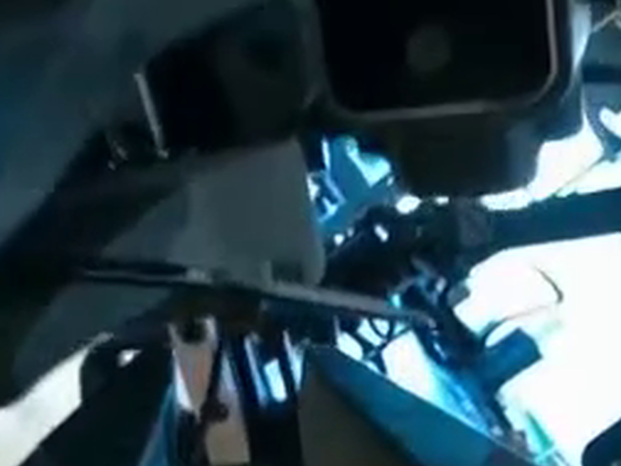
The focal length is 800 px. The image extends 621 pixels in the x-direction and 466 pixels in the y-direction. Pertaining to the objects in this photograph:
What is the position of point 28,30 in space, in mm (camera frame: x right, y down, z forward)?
(-35, -25, 94)

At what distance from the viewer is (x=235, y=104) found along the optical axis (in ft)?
0.471

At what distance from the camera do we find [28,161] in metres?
0.084

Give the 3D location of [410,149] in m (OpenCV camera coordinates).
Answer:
(0.018, -0.016, 0.160)

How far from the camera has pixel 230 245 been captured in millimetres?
129

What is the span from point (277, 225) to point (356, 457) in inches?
2.52

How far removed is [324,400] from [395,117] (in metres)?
0.074

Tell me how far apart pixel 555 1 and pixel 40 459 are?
0.114 metres

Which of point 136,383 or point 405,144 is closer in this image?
point 136,383

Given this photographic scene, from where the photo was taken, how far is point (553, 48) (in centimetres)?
14.5

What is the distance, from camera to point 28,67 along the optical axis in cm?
8.8

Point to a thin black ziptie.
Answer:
[242, 287]

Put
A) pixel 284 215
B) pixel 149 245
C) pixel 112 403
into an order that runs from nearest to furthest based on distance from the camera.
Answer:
1. pixel 112 403
2. pixel 149 245
3. pixel 284 215

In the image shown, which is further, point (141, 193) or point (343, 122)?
point (343, 122)

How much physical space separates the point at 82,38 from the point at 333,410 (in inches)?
2.09

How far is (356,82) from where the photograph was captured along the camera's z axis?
6.03 inches

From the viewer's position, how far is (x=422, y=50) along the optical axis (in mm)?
151

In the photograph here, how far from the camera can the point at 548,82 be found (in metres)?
0.146
